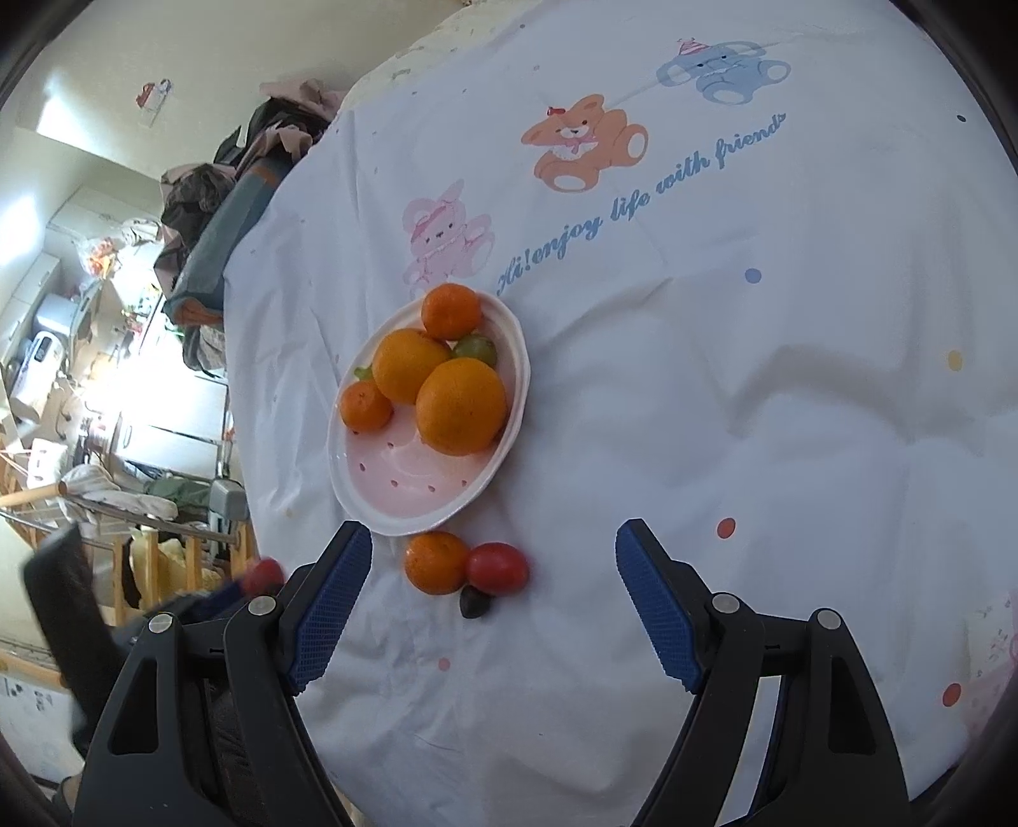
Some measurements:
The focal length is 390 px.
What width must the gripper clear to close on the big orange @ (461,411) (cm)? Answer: 5 centimetres
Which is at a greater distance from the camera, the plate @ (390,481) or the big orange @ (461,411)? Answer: the plate
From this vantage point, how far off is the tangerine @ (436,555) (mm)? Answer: 227 millimetres
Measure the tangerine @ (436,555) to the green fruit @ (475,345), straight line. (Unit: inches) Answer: 6 inches
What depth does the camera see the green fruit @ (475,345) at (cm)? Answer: 27 centimetres
